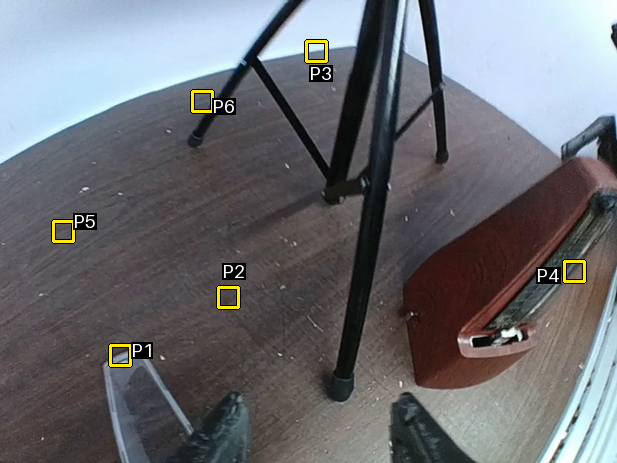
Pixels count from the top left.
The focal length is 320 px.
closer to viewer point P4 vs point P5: point P4
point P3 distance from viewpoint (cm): 62
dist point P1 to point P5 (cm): 17
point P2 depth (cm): 27
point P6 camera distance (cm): 45
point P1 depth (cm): 22
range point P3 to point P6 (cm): 31
